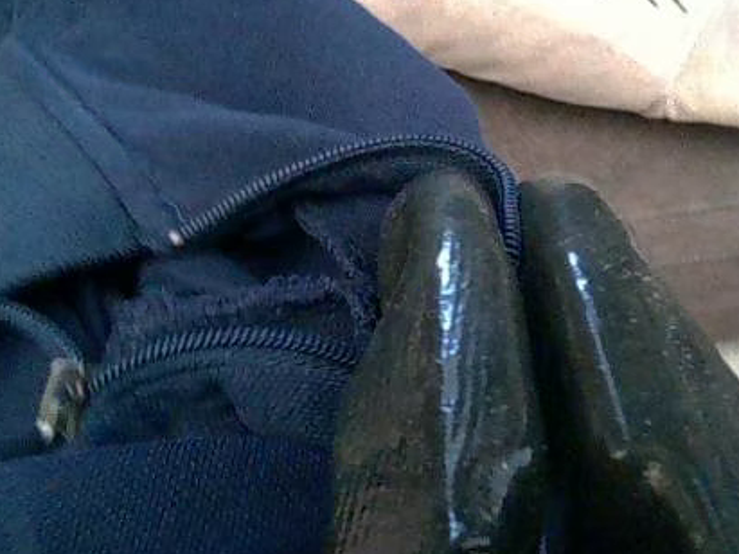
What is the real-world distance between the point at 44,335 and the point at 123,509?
0.138ft

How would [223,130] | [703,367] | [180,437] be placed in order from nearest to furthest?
[703,367]
[180,437]
[223,130]

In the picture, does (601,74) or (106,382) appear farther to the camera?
(601,74)

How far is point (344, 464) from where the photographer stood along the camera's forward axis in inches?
2.41

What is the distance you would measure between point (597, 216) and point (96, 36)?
0.370 feet

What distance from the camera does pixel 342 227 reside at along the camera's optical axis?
0.104 m

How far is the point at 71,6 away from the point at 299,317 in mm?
98

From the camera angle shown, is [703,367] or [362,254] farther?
[362,254]

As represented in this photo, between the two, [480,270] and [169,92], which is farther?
[169,92]

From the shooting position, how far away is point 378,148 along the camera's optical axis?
9.9cm

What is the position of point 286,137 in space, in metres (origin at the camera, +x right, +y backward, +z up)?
(-0.013, -0.116, 0.023)

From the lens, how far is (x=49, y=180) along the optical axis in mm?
127

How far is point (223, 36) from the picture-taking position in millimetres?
139

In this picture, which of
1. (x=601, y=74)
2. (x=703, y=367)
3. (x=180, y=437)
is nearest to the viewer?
(x=703, y=367)

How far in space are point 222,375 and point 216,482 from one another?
1.5 centimetres

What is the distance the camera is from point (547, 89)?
467 millimetres

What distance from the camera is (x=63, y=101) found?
0.136 m

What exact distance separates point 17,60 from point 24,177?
0.112ft

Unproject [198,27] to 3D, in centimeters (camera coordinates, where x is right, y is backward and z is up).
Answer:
(-3.4, -14.2, 4.9)

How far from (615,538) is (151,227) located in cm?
8.5

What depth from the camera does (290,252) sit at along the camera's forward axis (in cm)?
10.9

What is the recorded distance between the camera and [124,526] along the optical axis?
0.086 m

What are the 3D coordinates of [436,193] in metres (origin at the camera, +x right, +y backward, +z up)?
(0.007, -0.081, 0.010)
